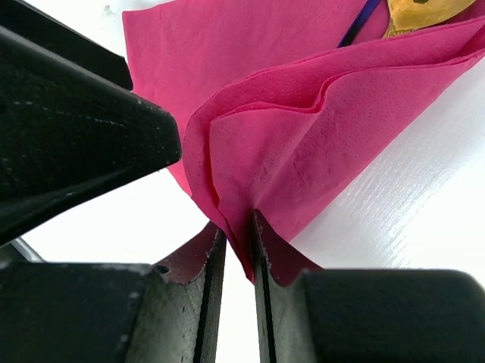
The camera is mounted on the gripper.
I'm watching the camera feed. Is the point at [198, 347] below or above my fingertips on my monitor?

below

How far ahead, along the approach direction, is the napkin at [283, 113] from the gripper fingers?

1.0cm

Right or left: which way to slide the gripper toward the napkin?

right

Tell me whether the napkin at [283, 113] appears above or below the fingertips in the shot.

above

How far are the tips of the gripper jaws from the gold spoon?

12.3cm

